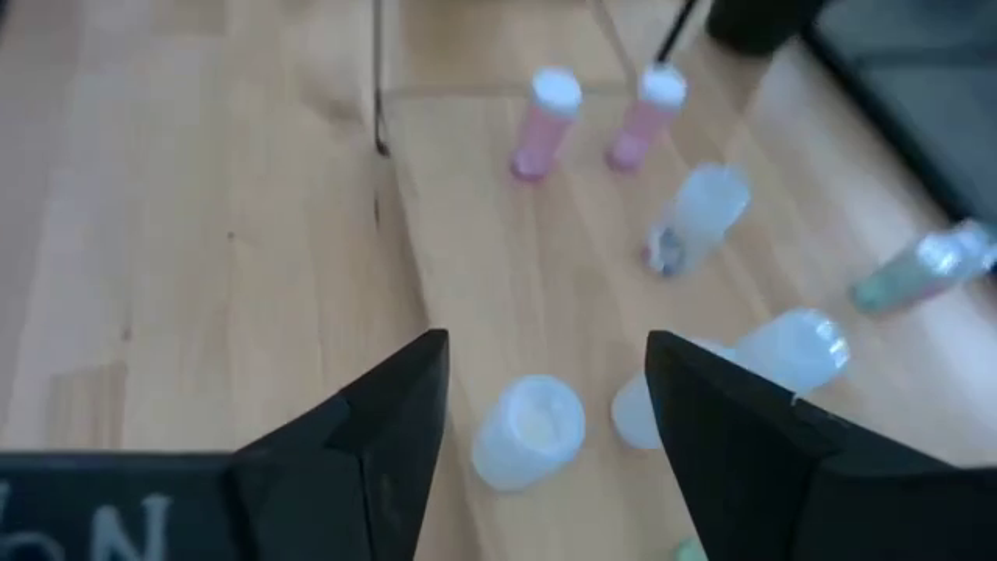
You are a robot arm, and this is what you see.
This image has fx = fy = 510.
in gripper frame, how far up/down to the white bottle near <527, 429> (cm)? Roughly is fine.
down by 5 cm
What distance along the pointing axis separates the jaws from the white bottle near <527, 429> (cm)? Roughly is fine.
about 5 cm
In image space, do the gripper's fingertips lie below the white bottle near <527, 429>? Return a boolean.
false
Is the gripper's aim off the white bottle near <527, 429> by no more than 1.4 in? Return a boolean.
false
